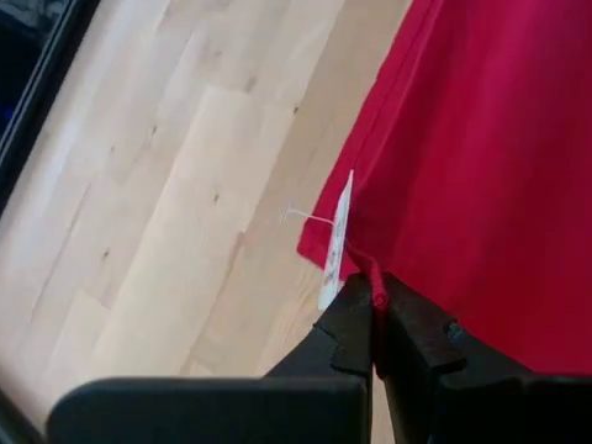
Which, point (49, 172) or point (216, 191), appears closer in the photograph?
point (216, 191)

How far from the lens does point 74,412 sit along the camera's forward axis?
0.125ft

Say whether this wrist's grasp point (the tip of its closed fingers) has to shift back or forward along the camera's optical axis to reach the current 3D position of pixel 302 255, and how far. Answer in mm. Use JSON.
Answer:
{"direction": "forward", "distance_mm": 157}

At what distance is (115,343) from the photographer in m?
0.33

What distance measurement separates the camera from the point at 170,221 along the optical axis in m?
0.33

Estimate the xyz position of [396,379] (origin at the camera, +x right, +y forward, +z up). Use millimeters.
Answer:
(20, 76, -31)

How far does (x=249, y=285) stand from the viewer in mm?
280

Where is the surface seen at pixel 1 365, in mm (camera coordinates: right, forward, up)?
(-271, 390, -133)

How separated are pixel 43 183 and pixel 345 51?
0.33 m

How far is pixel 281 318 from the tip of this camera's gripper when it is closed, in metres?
0.16

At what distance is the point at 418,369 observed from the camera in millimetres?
62

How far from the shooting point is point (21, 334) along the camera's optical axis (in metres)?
0.39

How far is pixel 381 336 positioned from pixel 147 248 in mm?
286

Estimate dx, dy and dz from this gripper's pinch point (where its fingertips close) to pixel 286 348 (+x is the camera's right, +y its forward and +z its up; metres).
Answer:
(-0.025, 0.149, -0.061)

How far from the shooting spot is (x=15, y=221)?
0.43 meters

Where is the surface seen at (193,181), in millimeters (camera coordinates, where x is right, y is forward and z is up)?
(-81, 326, 32)

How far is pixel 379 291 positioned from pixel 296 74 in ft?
0.81

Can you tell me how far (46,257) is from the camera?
39.5 cm

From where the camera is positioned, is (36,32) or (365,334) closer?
(365,334)

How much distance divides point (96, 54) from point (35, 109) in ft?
0.29

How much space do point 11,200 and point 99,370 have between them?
0.23 metres

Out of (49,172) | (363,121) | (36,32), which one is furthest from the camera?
(36,32)

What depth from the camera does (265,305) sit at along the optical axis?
0.27 metres

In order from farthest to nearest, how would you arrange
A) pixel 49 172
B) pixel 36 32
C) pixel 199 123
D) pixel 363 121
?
pixel 36 32 > pixel 49 172 > pixel 199 123 > pixel 363 121

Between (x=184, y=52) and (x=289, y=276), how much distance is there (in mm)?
231

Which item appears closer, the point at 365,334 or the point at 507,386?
the point at 507,386

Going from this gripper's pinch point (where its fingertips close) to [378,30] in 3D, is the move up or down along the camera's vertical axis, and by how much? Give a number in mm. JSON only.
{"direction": "up", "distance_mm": 153}
